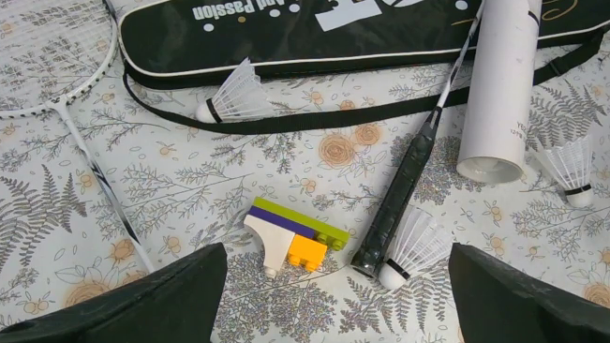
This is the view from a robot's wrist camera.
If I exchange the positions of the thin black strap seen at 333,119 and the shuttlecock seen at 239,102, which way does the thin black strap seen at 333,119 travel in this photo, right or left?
Left
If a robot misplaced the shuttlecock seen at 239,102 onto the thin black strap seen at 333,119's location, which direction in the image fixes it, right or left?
Left
